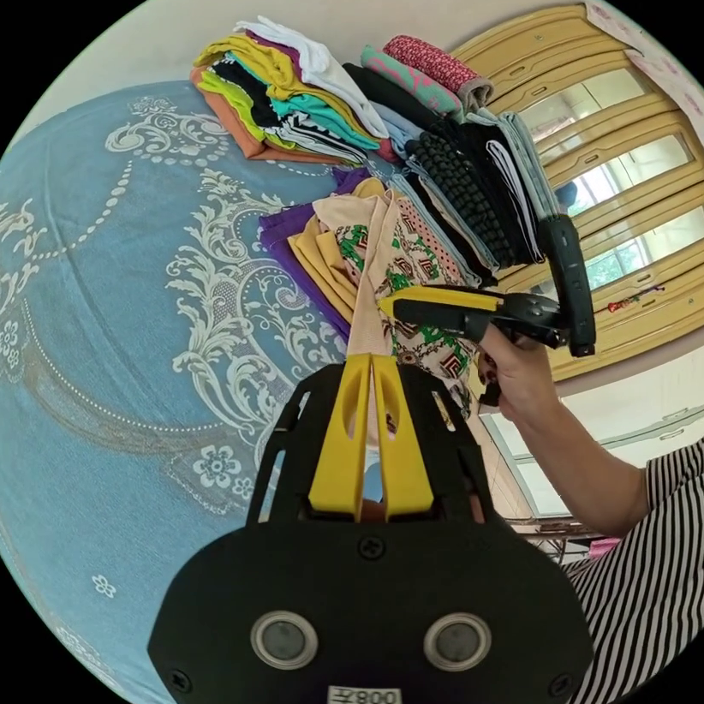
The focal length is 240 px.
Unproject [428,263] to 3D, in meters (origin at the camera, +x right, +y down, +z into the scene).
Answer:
(0.149, -0.178, 0.445)

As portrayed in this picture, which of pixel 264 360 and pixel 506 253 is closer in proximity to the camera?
pixel 264 360

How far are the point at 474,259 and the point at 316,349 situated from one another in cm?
49.8

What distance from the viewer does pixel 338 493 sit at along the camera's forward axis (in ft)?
0.202

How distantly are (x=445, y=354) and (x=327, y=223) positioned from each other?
26.2 centimetres

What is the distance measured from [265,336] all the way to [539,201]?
2.112ft

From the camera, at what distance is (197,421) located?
19.6cm

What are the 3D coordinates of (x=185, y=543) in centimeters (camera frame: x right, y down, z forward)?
(-15.7, 16.9, 14.4)

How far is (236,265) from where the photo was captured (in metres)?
0.271

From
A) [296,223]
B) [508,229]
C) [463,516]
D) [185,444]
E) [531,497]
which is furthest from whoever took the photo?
[531,497]

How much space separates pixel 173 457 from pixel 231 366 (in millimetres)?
107

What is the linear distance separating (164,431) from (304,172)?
1.609ft

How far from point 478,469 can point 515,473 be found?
2.663 metres

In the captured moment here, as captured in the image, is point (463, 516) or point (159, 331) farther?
point (159, 331)

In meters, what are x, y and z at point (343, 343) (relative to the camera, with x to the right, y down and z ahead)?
(-0.012, -0.011, 0.322)

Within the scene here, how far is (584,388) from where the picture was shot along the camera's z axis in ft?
3.828

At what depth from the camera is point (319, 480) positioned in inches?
2.56

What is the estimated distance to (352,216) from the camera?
35.4cm

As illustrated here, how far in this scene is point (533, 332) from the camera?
0.152 meters

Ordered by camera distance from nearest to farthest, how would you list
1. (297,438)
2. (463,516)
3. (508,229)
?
1. (463,516)
2. (297,438)
3. (508,229)

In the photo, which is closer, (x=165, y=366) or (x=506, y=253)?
(x=165, y=366)

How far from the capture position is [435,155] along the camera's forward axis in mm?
487

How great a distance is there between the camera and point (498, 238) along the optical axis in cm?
49.4
